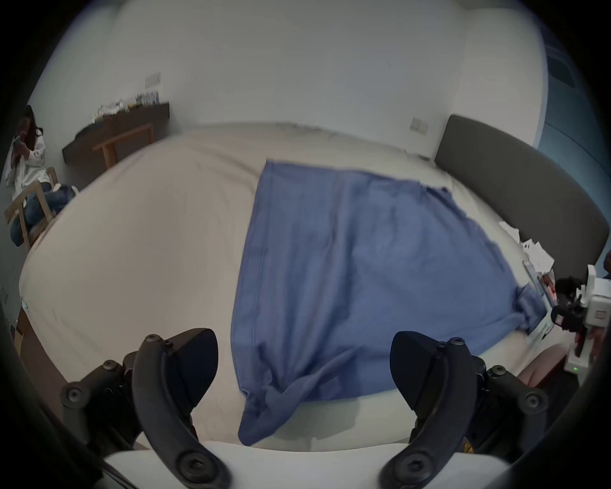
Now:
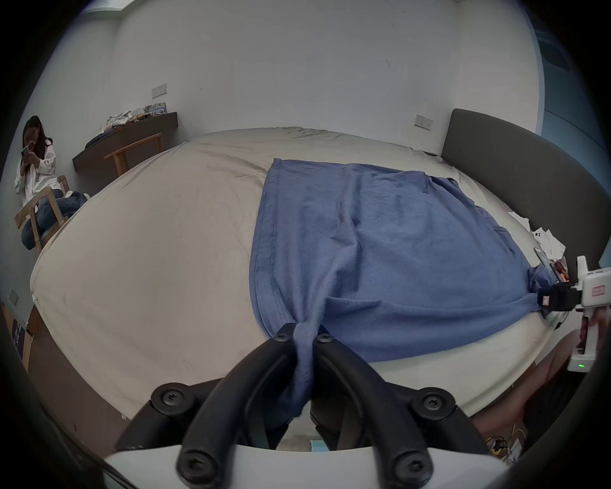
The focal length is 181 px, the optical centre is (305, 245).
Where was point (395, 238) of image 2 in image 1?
[388, 256]
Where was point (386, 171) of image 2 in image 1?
[381, 179]
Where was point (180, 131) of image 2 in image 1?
[171, 122]
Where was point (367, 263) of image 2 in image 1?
[359, 285]
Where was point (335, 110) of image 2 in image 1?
[331, 109]
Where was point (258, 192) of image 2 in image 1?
[250, 200]
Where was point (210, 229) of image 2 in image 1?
[200, 242]
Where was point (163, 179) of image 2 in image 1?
[151, 178]
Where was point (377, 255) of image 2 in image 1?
[370, 275]
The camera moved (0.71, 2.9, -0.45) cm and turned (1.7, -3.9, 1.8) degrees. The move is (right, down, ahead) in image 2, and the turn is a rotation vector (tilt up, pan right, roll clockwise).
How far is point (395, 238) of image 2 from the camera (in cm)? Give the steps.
Same point in image 1: (388, 256)
Lens distortion: too large to triangulate
Depth by eye ≈ 23.7 cm
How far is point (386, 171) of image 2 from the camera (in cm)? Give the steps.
Same point in image 1: (381, 179)
Lens distortion: too large to triangulate
Depth by eye ≈ 45.6 cm
